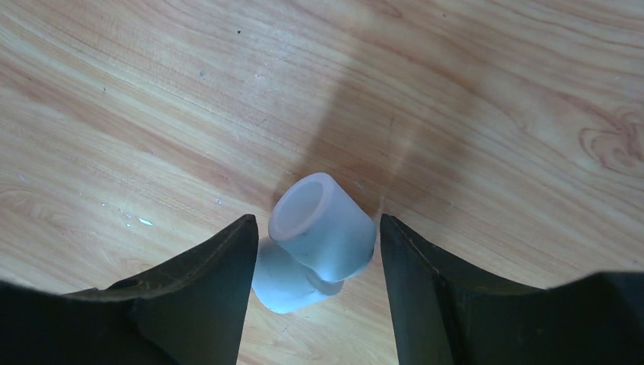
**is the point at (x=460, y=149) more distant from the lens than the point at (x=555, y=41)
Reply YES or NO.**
YES

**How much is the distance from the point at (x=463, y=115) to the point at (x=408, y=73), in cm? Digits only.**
2.7

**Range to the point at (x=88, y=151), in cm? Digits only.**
17.3

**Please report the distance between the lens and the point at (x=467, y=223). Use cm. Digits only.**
14.6

